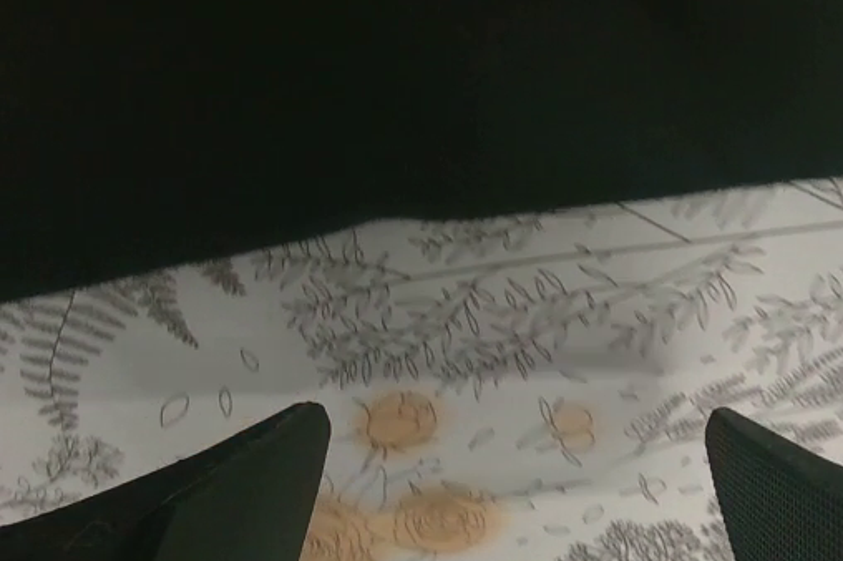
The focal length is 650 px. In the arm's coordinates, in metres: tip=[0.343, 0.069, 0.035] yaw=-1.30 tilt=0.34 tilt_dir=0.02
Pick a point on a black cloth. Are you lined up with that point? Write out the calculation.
Black cloth: at (211, 97)
Spot straight below the gripper: (507, 382)
Gap right in the picture: about -0.053 m
Gap up in the picture: about 0.071 m
Picture right, in the arm's axes = (cos(yaw), sin(yaw)) = (cos(-1.30), sin(-1.30)) = (0.267, -0.964)
Picture up, in the arm's axes = (-sin(yaw), cos(yaw)) = (0.964, 0.267)
Move = gap right * picture right + gap up * picture up = -0.053 * (0.267, -0.964) + 0.071 * (0.964, 0.267) = (0.054, 0.070) m
Goal = tip + move = (0.343, 0.069) + (0.054, 0.070) = (0.397, 0.139) m
Distance to move = sqrt(0.054^2 + 0.070^2) = 0.088 m
Lined up (within 0.02 m)? 0.088 >= 0.02, so no
